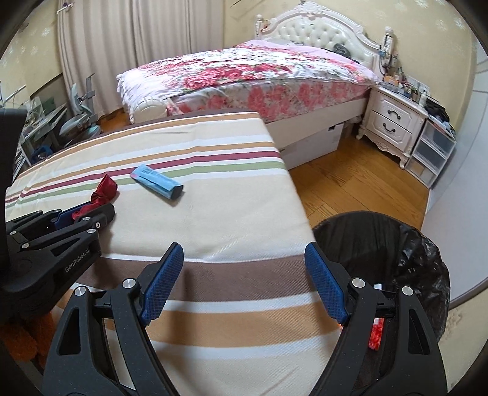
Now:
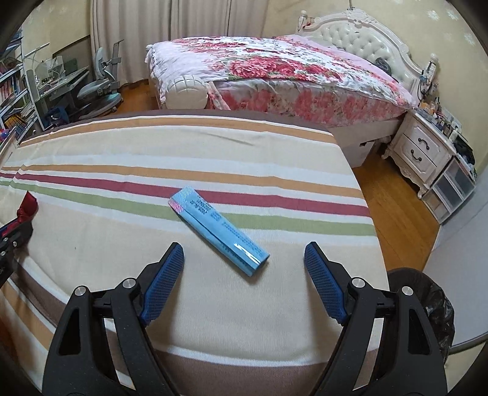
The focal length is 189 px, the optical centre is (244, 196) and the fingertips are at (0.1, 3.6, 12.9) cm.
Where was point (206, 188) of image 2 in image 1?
[154, 162]
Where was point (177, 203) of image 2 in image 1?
[135, 174]
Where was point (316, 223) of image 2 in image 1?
[224, 166]
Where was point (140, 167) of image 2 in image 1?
[113, 162]
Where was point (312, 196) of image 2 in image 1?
[224, 152]
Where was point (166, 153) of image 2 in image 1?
[130, 150]
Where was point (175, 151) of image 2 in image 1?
[136, 148]
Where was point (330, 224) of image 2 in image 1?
[235, 165]
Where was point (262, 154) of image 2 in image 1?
[192, 136]
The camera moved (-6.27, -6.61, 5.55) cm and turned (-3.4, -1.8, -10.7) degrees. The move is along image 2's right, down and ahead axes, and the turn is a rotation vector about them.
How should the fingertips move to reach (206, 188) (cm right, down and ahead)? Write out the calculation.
In image 1: (154, 162)
Lens distortion: too large to triangulate
Estimated depth ≈ 15.2 cm
Right of the camera = (x − centre x) × depth ÷ focal length = (206 − 244) × 15.2 ÷ 189 = -3.1 cm
Down from the camera = (y − centre y) × depth ÷ focal length = (188 − 196) × 15.2 ÷ 189 = -0.6 cm
Offset = (right, down, depth) − fingertips = (-3.1, -0.6, 15.2) − (0.1, 3.6, 12.9) = (-3.2, -4.2, 2.3) cm
Between the fingers? no
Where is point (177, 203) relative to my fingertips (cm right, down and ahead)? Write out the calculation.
In image 1: (135, 174)
Lens distortion: too large to triangulate
Estimated depth ≈ 13.9 cm
Right of the camera ≈ -5.2 cm
Down from the camera ≈ 0.5 cm
Offset = (right, down, depth) − fingertips = (-5.2, 0.5, 13.9) − (0.1, 3.6, 12.9) = (-5.3, -3.1, 1.0) cm
Between the fingers? no
